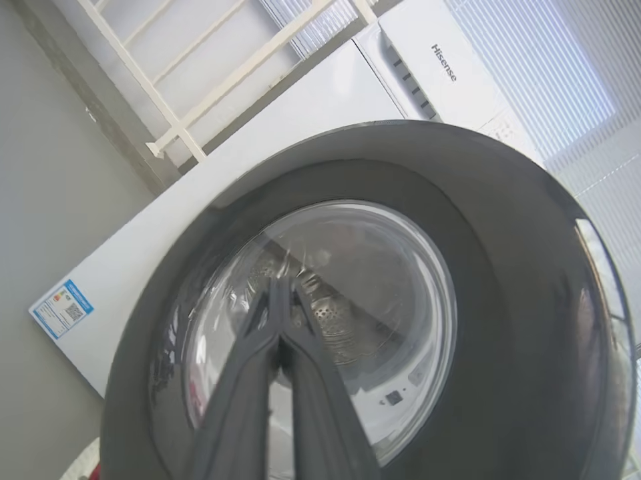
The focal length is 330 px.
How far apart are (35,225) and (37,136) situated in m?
0.344

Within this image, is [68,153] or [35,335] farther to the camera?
[68,153]

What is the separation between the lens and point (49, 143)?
2.683 feet

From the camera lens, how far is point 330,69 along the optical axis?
0.435 m

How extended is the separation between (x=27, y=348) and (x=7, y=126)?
2.033ft

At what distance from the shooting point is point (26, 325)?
503 mm

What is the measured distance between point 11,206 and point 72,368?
384 mm

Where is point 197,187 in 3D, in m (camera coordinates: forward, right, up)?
(0.457, -0.180, 0.077)

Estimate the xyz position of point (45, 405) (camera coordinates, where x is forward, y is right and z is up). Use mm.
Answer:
(462, -442, -271)

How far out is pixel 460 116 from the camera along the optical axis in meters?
0.456

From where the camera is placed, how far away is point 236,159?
1.494 feet

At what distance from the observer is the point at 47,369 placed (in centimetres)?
49.9

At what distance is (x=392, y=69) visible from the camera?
1.450ft

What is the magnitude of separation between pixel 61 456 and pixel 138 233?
36.7 centimetres

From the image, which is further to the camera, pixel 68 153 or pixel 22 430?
pixel 68 153

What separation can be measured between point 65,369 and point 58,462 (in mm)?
153

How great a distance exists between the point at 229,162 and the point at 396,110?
24.3cm

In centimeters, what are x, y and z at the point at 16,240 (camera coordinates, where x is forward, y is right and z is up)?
(57.4, -61.8, -0.2)

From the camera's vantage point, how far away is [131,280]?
49.1 centimetres

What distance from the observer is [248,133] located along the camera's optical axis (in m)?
0.456
